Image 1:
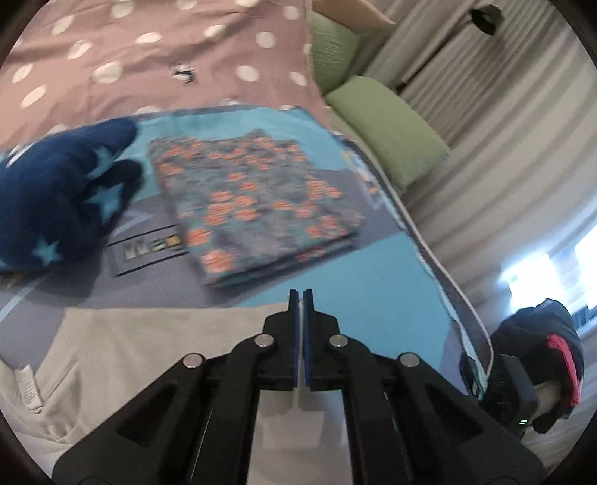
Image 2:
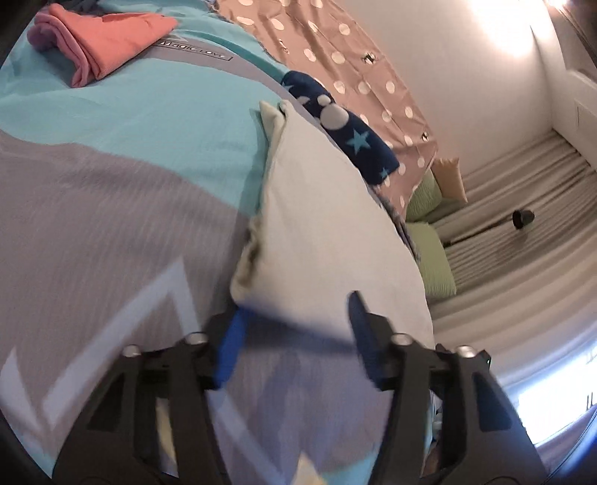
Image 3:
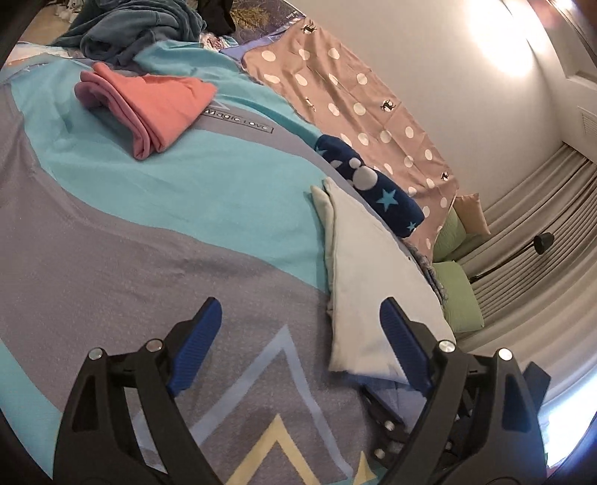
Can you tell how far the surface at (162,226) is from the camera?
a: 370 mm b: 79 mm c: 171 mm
c
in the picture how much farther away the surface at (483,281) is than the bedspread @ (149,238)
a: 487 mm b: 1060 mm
b
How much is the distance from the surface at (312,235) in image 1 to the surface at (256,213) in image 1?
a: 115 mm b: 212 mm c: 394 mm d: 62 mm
d
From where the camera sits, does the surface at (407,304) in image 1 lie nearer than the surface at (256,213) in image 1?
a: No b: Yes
a
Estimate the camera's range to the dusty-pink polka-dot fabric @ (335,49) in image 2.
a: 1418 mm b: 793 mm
b
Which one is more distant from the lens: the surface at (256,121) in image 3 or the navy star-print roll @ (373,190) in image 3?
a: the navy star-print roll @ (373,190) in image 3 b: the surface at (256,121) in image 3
a
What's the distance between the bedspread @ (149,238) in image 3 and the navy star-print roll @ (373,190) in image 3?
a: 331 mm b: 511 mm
b
